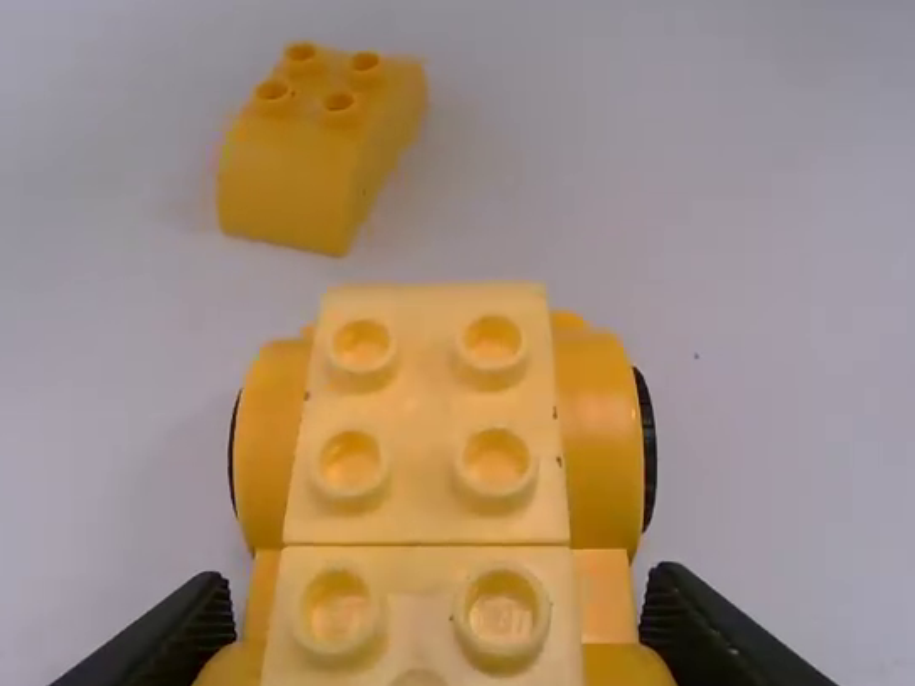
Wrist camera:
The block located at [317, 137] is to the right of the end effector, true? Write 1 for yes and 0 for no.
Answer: 0
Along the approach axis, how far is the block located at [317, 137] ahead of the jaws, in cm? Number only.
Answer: 8.1
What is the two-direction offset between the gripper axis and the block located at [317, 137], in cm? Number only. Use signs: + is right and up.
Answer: [-2.6, 5.5]
